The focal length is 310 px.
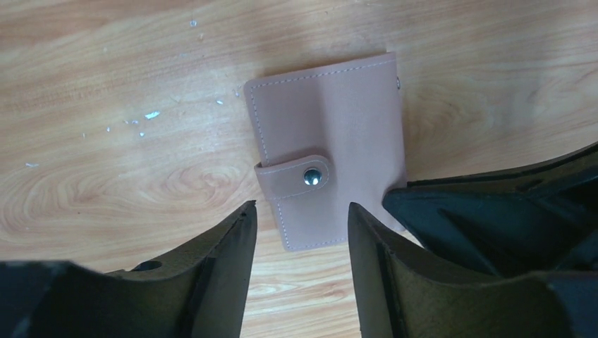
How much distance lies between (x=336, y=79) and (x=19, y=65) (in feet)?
0.531

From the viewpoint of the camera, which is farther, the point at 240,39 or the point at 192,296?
the point at 240,39

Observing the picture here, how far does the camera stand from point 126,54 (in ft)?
0.507

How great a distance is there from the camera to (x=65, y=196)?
0.184 meters

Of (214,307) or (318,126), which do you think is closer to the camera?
(214,307)

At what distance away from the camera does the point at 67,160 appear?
17.5 centimetres

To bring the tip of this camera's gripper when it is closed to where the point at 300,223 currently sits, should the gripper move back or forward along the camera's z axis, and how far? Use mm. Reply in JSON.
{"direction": "forward", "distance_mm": 36}

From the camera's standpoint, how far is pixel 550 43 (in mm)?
163

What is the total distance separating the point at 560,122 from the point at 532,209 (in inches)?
4.17

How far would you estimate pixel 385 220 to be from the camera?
185 millimetres

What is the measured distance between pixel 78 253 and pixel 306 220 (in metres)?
0.154

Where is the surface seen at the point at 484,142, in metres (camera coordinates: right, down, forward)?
(0.109, -0.018, 0.183)

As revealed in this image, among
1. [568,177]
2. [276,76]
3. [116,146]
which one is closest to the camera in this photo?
[568,177]

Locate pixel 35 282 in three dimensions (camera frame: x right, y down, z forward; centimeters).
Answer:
(-2.9, 1.2, 3.2)

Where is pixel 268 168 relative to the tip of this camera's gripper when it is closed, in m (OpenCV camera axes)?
(-0.018, -0.019, 0.018)

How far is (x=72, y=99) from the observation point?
0.532ft

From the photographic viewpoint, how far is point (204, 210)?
0.192 m

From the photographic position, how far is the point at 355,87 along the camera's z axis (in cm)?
15.6

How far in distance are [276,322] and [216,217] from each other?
0.332 ft

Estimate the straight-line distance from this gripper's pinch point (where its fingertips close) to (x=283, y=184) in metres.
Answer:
0.025

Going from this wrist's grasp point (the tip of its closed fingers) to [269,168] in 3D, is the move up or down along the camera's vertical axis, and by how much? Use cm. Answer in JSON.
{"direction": "up", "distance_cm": 1.9}

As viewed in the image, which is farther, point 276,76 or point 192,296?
point 276,76

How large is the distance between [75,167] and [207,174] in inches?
3.01

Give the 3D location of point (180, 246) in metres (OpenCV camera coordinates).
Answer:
(-0.037, 0.022, 0.090)

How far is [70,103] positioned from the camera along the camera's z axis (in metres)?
0.163

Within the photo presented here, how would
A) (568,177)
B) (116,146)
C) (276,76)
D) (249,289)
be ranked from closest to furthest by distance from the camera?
(568,177)
(276,76)
(116,146)
(249,289)

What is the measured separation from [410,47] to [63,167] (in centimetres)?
20.7
